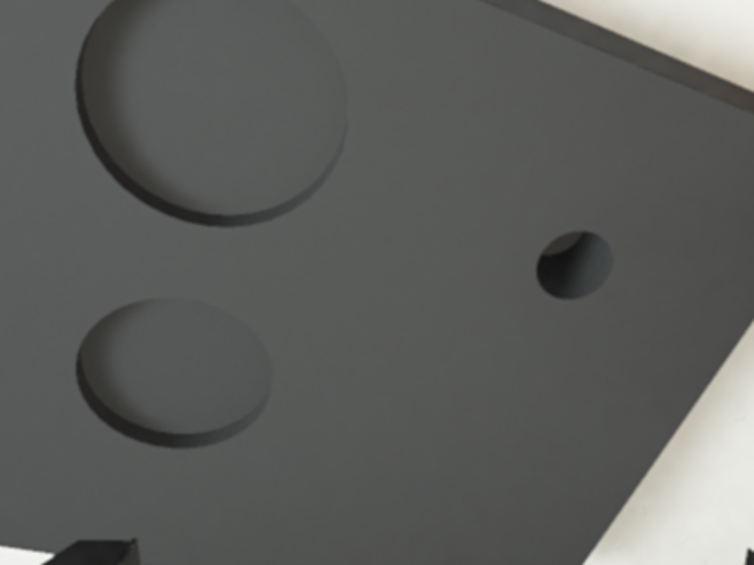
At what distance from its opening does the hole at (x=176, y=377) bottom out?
6 mm.
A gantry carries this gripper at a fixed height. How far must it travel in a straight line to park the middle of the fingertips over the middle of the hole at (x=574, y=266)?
46 mm.
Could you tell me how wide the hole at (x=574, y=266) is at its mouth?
19 mm.
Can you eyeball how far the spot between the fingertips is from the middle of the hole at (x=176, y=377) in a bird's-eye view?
63 mm.
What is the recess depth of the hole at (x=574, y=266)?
23 mm.
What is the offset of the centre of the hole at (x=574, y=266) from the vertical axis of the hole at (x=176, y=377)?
100 mm.
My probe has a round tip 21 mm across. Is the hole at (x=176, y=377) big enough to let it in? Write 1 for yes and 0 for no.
1
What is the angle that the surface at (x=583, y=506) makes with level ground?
0°.
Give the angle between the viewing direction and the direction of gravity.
31°.
